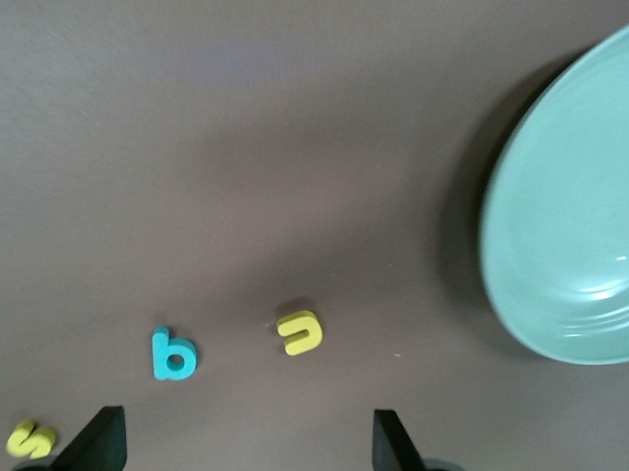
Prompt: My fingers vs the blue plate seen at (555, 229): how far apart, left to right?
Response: 17.3 cm to the right

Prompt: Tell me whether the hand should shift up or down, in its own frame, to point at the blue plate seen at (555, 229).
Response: up

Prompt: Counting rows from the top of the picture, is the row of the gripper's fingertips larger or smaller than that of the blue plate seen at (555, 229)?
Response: larger

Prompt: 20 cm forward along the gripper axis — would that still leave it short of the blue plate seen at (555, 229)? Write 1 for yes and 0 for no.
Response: 0

